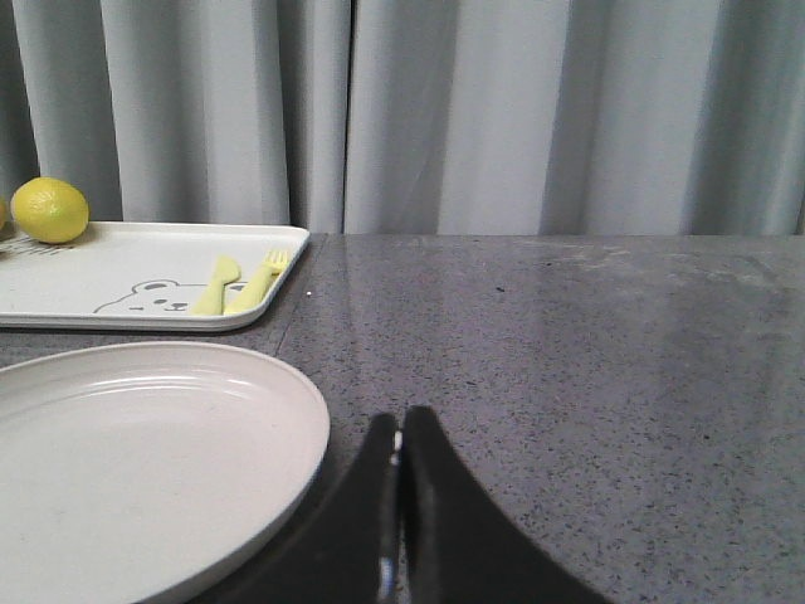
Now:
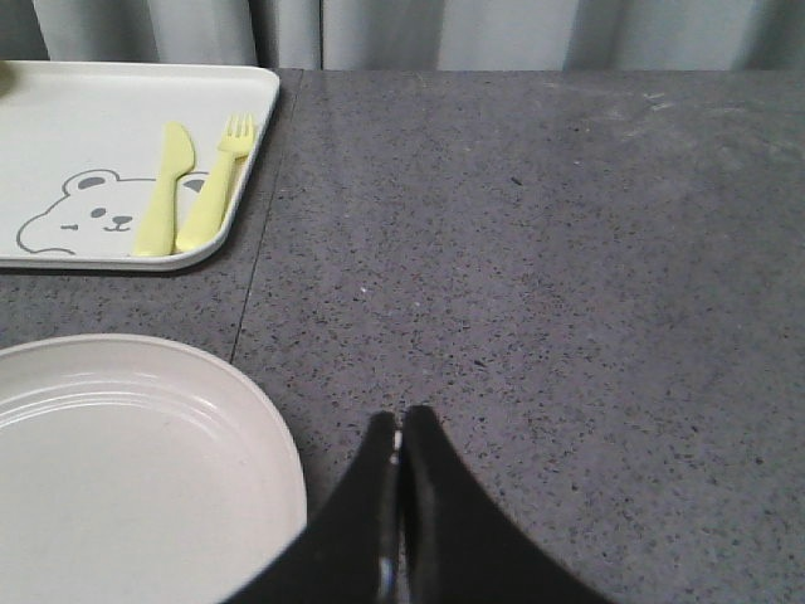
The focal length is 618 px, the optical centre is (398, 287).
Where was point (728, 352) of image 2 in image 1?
[679, 379]
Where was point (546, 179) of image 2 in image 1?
[525, 289]
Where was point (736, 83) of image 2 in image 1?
[680, 241]
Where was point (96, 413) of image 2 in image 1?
[155, 402]
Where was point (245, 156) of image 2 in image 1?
[280, 272]
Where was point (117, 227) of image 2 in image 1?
[175, 308]
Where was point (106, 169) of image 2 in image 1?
[168, 279]
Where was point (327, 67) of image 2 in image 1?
[347, 232]
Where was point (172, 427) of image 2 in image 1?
[217, 410]
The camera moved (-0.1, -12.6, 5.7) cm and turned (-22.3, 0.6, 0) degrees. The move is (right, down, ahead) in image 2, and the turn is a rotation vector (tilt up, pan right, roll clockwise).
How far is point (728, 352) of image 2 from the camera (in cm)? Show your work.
Match in image 1: (679, 379)
Lens distortion: small
Corrected for the turn = (679, 379) rotated by (22.3, -0.6, 0) degrees = (676, 135)
Shift in y = 135 − 352 = -217 px
Pixels from centre = 135 − 287 = -152 px
Depth = (focal length × move down − pixels from centre × move ahead) ÷ shift = (618 × (-12.6) − (-152) × 5.7) ÷ (-217) = (-7786.8 − (-866.4)) ÷ (-217) = -6920.4 ÷ (-217) = 31.9 cm
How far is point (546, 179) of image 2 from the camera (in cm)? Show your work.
Match in image 1: (525, 289)
Lens distortion: small
Corrected for the turn = (525, 289) rotated by (22.3, -0.6, 0) degrees = (528, 36)
Shift in y = 36 − 179 = -143 px
Pixels from centre = 36 − 287 = -251 px
Depth = (focal length × move down − pixels from centre × move ahead) ÷ shift = (618 × (-12.6) − (-251) × 5.7) ÷ (-143) = (-7786.8 − (-1430.7)) ÷ (-143) = -6356.1 ÷ (-143) = 44.4 cm
